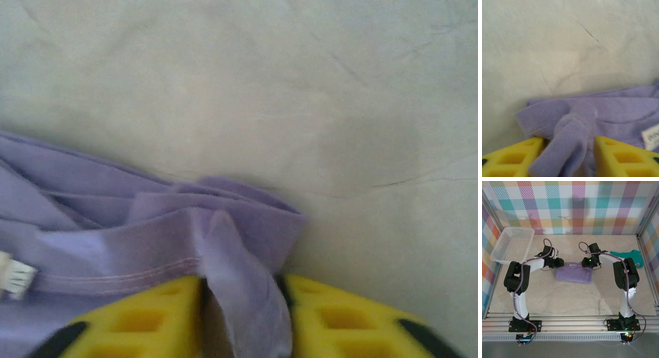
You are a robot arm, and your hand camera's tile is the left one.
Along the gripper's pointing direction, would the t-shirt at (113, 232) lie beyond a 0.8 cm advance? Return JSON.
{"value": true}
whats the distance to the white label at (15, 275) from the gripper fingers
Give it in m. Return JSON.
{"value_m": 0.086}
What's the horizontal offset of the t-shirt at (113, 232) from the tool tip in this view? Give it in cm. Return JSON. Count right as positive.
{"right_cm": -4.6}
